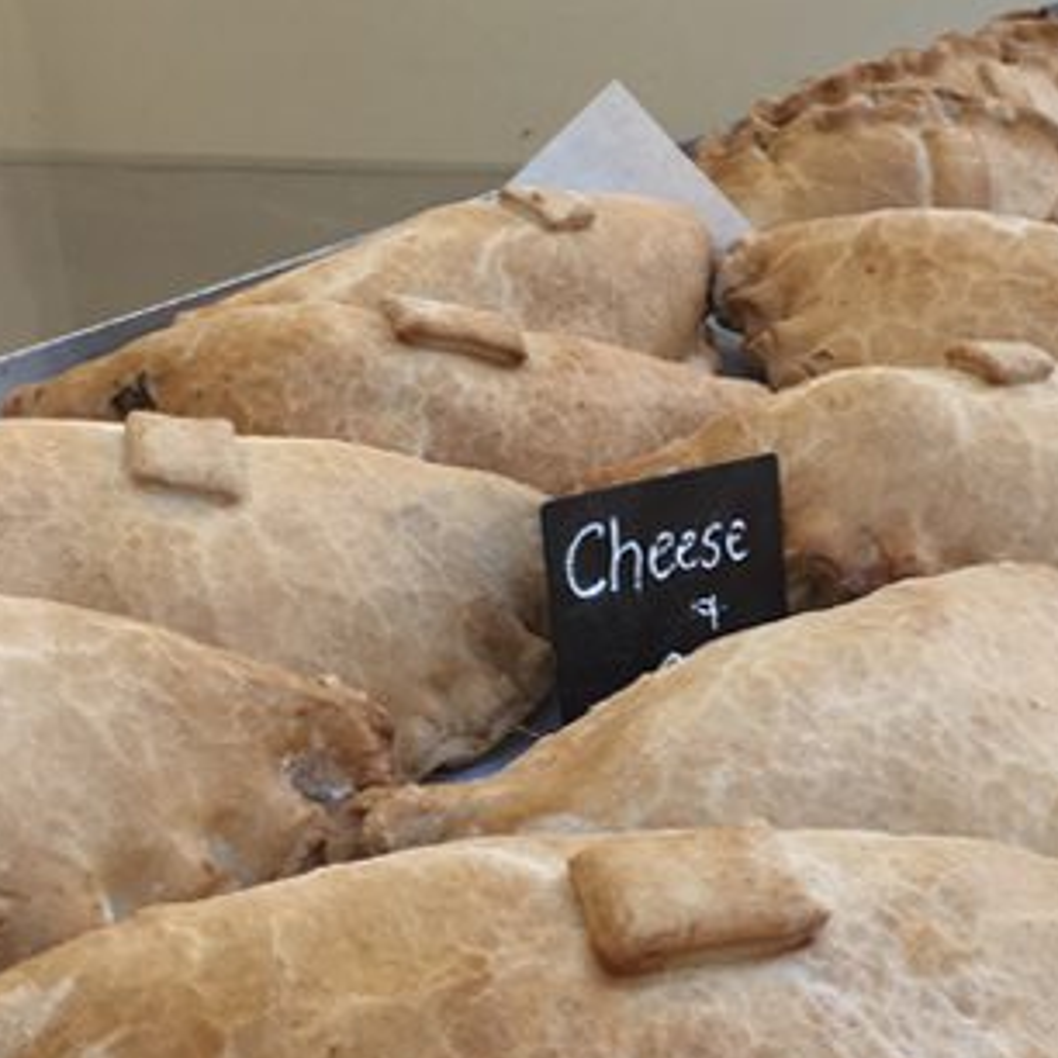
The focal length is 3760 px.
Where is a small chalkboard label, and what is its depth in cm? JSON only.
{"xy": [658, 572], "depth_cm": 81.3}
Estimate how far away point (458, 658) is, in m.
0.811
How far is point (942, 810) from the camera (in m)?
0.724
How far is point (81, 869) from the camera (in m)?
0.707
